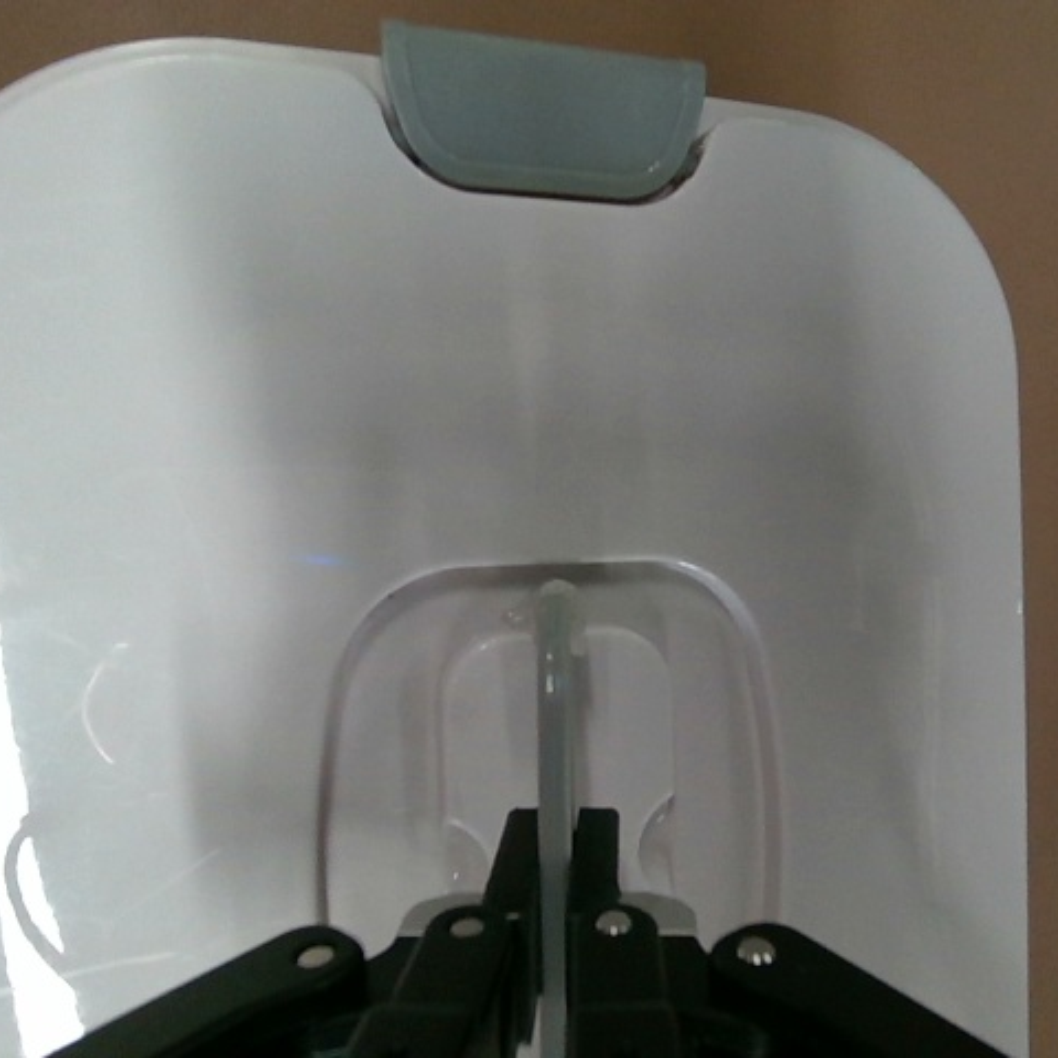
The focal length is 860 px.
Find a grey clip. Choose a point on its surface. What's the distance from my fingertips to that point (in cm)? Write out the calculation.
Where the fingertips would meet: pixel (559, 861), depth: about 16.4 cm
Grey clip: pixel (543, 106), depth: about 19.4 cm
Ahead = object depth - fingertip depth = 19.4 - 16.4 = 3.0 cm
Right of the fingertips: about -0.6 cm
Down from the fingertips: about -16.1 cm
Total distance = sqrt(ahead^2 + right^2 + down^2) = sqrt(3.0^2 + (-0.6)^2 + (-16.1)^2) = 16.4 cm
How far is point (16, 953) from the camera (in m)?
0.174
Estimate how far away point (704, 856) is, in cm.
22.7
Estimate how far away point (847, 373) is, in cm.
22.3
